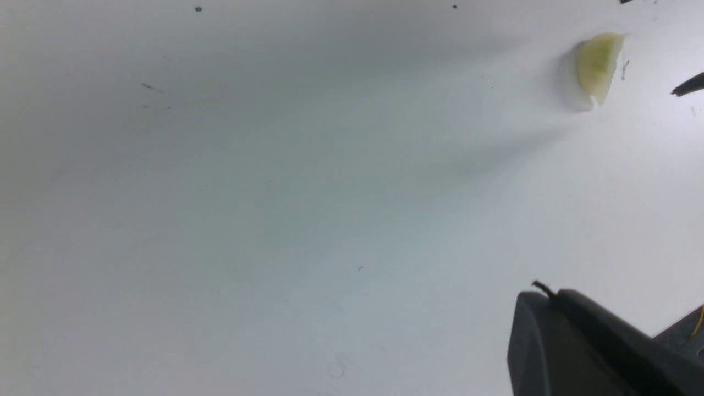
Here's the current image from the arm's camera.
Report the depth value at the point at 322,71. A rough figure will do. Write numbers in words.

thirty-four centimetres

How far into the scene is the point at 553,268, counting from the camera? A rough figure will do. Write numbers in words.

thirty-five centimetres

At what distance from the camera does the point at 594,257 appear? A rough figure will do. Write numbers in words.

thirty-six centimetres

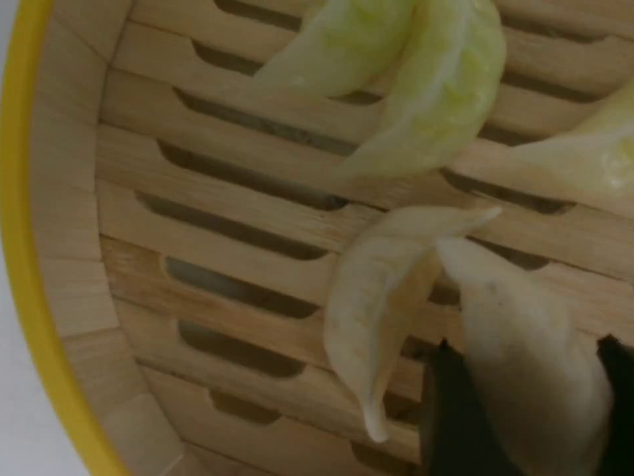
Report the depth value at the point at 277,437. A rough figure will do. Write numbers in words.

fifteen centimetres

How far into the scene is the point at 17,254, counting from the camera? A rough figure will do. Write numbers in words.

twelve centimetres

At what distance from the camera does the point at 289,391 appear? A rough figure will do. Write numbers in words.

fifteen centimetres

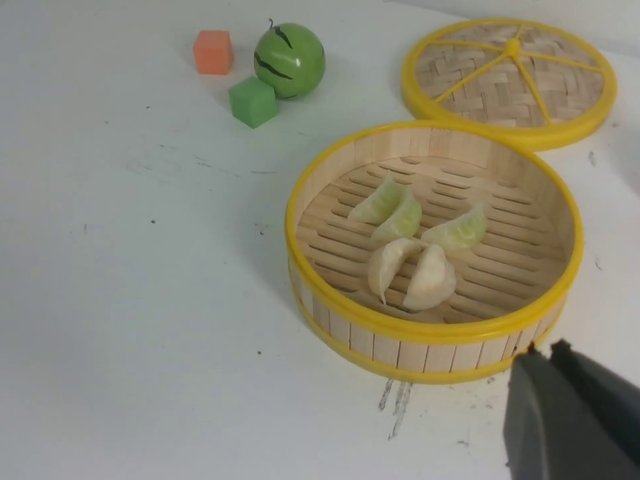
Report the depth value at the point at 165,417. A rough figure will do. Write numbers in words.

forty-three centimetres

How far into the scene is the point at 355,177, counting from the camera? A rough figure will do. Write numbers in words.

fifty-four centimetres

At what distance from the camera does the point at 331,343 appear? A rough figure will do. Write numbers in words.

forty-five centimetres

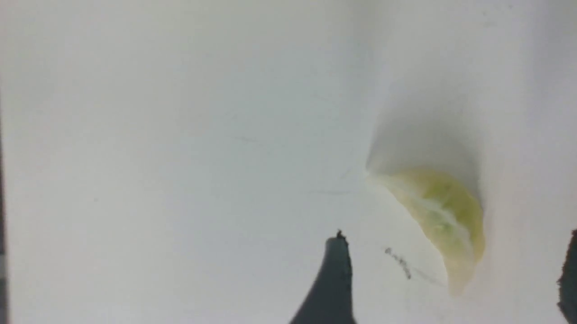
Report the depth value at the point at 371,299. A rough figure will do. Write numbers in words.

eighteen centimetres

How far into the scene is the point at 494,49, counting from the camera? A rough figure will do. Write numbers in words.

seventeen centimetres

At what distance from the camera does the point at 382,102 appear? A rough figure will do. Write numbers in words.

eighteen centimetres

